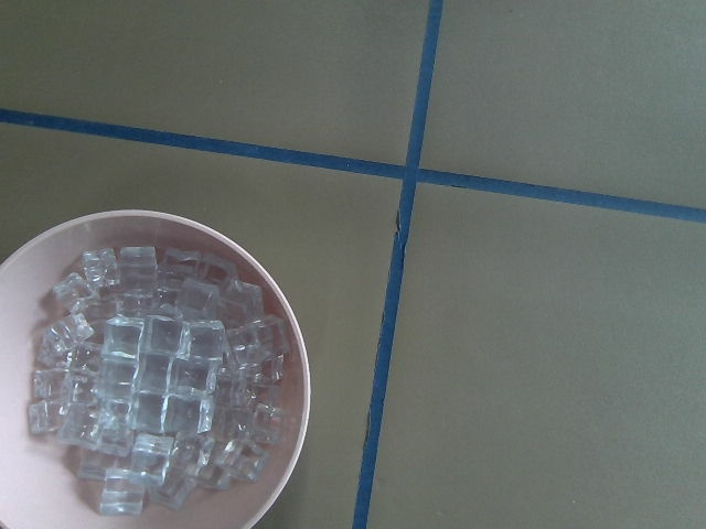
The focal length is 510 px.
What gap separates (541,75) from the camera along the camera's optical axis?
38.8cm

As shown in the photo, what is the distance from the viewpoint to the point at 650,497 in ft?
1.232

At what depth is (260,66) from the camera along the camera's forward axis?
39.0cm

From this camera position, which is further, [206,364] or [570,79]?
[570,79]

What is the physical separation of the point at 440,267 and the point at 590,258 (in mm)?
113

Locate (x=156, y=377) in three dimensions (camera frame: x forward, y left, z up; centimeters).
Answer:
(32.5, 12.6, -7.3)

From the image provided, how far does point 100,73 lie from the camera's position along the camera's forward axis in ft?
1.280

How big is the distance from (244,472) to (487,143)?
288mm

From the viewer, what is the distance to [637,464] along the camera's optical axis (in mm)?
377

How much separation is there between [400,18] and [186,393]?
314mm

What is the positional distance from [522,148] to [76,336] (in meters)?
0.341

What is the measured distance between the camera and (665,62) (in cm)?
38.8

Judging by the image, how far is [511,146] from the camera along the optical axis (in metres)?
0.386

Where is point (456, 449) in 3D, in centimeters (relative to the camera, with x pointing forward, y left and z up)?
(37.7, -7.5, -13.8)

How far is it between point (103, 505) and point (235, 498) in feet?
0.278

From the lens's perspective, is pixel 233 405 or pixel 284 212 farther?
pixel 284 212

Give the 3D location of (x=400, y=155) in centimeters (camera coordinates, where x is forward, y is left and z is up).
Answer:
(38.6, -3.5, 8.1)

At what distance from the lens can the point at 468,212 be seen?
1.261 feet

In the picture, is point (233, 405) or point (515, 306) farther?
point (515, 306)

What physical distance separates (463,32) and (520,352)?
0.808 ft

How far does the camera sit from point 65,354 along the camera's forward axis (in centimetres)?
33.2
